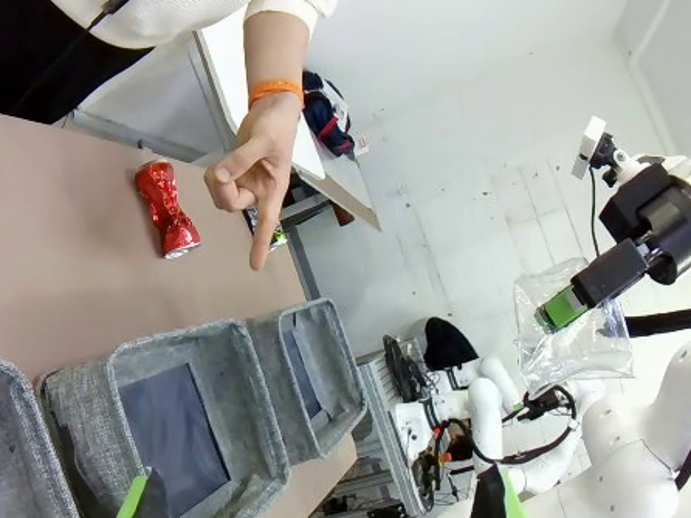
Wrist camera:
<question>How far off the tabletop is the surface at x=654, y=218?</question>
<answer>52.7 centimetres.</answer>
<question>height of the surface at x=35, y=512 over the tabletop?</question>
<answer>2.6 centimetres.</answer>
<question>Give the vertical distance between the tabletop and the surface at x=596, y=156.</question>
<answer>50.9 centimetres.</answer>
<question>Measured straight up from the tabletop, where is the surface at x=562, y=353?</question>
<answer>41.6 centimetres.</answer>
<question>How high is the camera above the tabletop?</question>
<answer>38.8 centimetres.</answer>
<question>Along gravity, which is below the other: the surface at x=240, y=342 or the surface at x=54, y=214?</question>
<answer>The surface at x=54, y=214.</answer>
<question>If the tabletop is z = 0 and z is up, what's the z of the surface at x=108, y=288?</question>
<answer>0.0 centimetres.</answer>
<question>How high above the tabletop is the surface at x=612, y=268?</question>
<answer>47.0 centimetres.</answer>
